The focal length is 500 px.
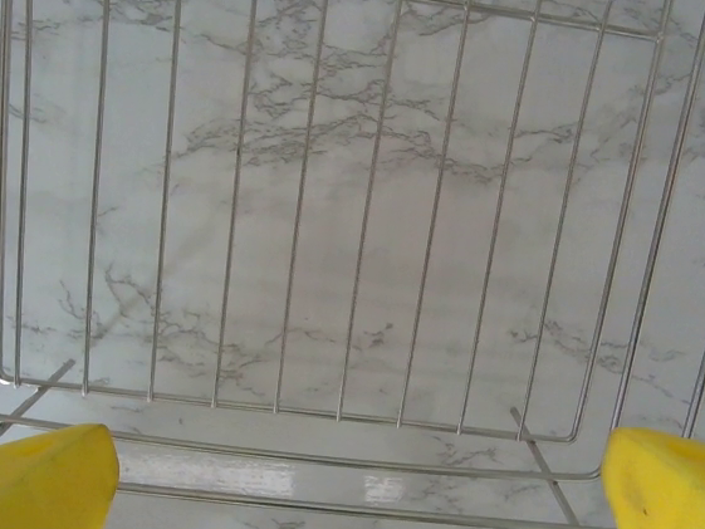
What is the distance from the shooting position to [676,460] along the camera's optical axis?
0.247 feet

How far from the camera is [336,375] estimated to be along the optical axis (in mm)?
262

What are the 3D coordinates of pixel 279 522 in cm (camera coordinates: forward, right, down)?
(27.5, -4.0, 14.3)

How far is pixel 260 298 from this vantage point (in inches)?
10.00

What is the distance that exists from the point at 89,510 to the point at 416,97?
0.213 meters

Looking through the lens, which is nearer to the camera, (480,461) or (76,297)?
(76,297)

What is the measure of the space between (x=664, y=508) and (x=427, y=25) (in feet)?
0.724

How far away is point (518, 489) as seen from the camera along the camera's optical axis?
27.7 centimetres

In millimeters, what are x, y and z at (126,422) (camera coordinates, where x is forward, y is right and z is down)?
(262, -120, 84)

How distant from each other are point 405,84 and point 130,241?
0.515ft

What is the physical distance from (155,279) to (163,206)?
3.9cm

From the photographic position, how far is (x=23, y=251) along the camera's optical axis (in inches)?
8.99

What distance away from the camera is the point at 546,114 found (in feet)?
0.800

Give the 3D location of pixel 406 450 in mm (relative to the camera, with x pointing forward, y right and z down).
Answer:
(270, 30, 102)

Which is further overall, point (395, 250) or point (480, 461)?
point (480, 461)

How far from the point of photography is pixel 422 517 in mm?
186

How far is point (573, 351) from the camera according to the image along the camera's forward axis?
0.264 metres

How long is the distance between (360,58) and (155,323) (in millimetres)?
161

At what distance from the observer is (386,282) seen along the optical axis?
0.255 meters

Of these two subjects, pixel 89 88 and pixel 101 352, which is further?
pixel 101 352

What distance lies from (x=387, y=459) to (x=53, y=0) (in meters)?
0.282
